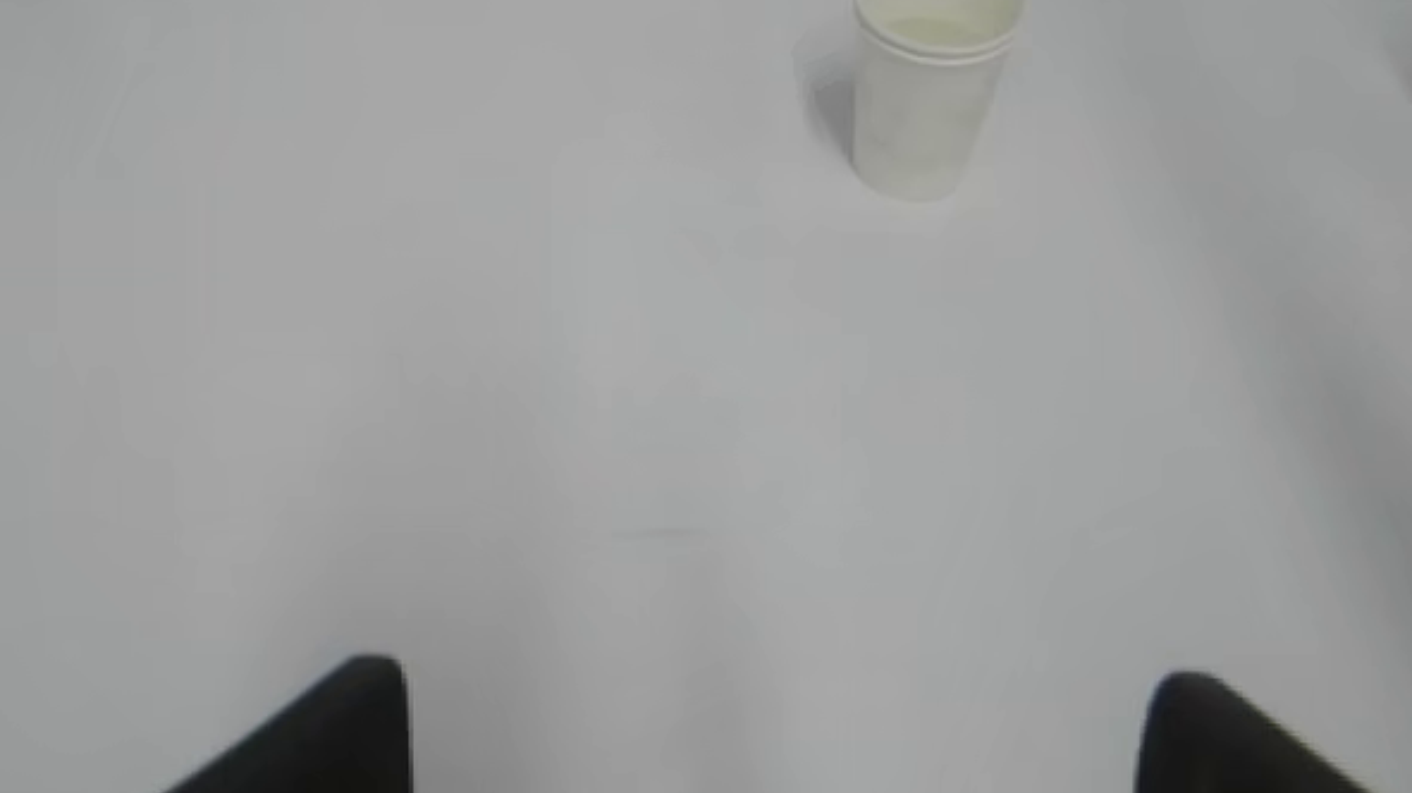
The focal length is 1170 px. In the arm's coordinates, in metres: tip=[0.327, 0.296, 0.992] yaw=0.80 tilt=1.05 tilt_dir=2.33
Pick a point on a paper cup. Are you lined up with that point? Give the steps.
Paper cup: pixel (932, 72)
Going straight down, the gripper lands: below the picture
Gap right in the picture ≈ 0.070 m
Gap up in the picture ≈ 0.340 m
Picture right, in the arm's axes = (cos(yaw), sin(yaw)) = (cos(0.80), sin(0.80)) = (0.697, 0.717)
Picture up, in the arm's axes = (-sin(yaw), cos(yaw)) = (-0.717, 0.697)
Move = gap right × picture right + gap up × picture up = 0.070 × (0.697, 0.717) + 0.340 × (-0.717, 0.697) = (-0.195, 0.287) m
New position = tip + move = (0.327, 0.296) + (-0.195, 0.287) = (0.132, 0.583) m
Distance to move = √((-0.195)² + 0.287²) = 0.347 m
Lined up (within 0.02 m)? 0.347 ≥ 0.02, so no
